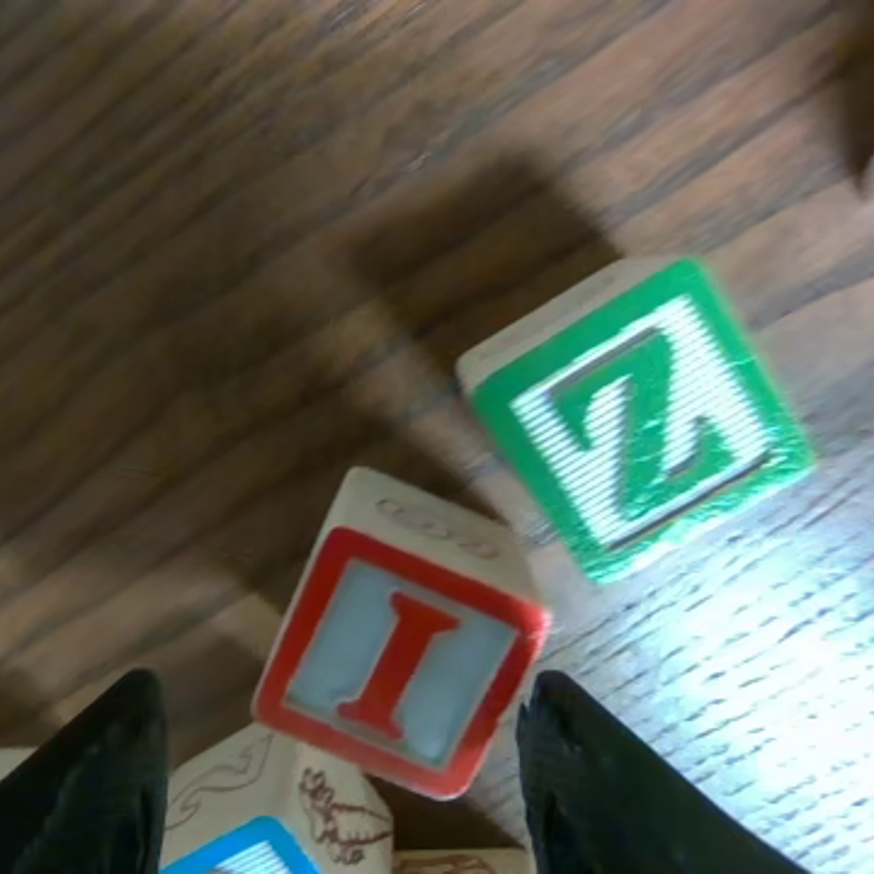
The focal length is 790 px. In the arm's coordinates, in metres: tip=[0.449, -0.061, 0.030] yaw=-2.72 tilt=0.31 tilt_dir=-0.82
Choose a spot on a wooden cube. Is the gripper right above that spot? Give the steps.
Wooden cube: at (277, 809)
Spot straight below the gripper: (332, 696)
Offset right in the image ≈ -0.007 m
Offset up in the image ≈ -0.019 m
Image right, in the arm's axes = (cos(yaw), sin(yaw)) = (cos(-2.72), sin(-2.72)) = (-0.912, -0.409)
Image up, in the arm's axes = (-sin(yaw), cos(yaw)) = (0.409, -0.912)
Move = offset right × image right + offset up × image up = -0.007 × (-0.912, -0.409) + (-0.019) × (0.409, -0.912) = (-0.001, 0.020) m
Target = tip + move = (0.449, -0.061) + (-0.001, 0.020) = (0.448, -0.041) m
Length of the move = √((-0.001)² + 0.020²) = 0.02002 m
Lined up (within 0.02 m)? 0.02002 ≥ 0.02, so no
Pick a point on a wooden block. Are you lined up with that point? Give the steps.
Wooden block: at (418, 622)
Spot straight below the gripper: (332, 696)
Offset right in the image ≈ 0.011 m
Offset up in the image ≈ 0.010 m
Image right, in the arm's axes = (cos(yaw), sin(yaw)) = (cos(-2.72), sin(-2.72)) = (-0.912, -0.409)
Image up, in the arm's axes = (-sin(yaw), cos(yaw)) = (0.409, -0.912)
Move = offset right × image right + offset up × image up = 0.011 × (-0.912, -0.409) + 0.010 × (0.409, -0.912) = (-0.006, -0.014) m
Target = tip + move = (0.449, -0.061) + (-0.006, -0.014) = (0.443, -0.075) m
Length of the move = √((-0.006)² + (-0.014)²) = 0.015 m
Lined up (within 0.02 m)? 0.015 < 0.02, so yes
